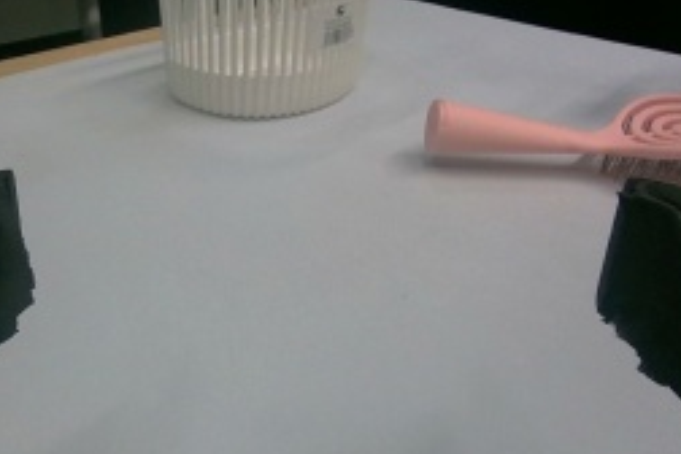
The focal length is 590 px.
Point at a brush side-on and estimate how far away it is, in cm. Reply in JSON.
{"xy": [633, 136], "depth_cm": 32.3}
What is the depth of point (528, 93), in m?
0.449
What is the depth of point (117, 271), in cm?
25.1
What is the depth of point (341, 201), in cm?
30.5
